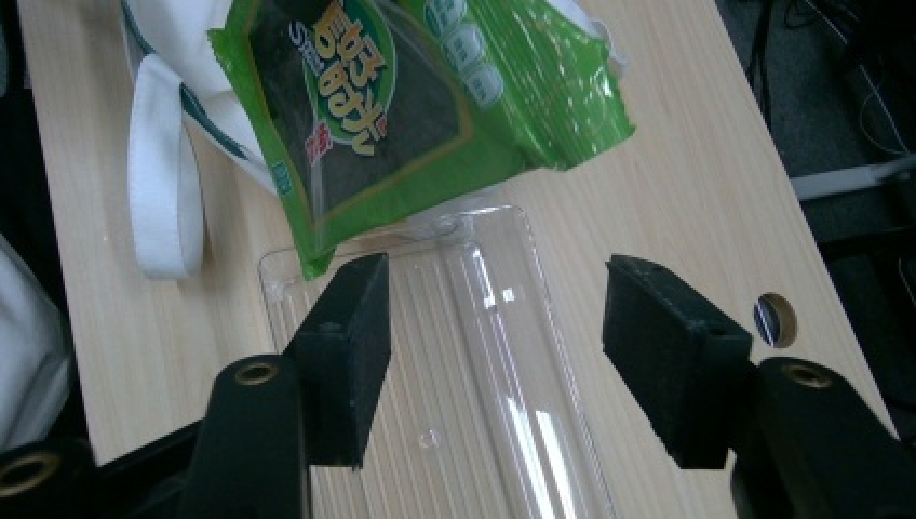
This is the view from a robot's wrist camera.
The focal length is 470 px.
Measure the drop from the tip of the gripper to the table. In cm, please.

22.4 cm

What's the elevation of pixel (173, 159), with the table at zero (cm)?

6.7 cm

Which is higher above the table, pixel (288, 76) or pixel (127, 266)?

Pixel (288, 76)

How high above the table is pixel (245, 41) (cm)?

15.8 cm

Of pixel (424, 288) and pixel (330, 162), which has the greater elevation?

Pixel (330, 162)

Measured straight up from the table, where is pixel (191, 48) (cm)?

3.7 cm

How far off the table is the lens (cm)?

32.9 cm

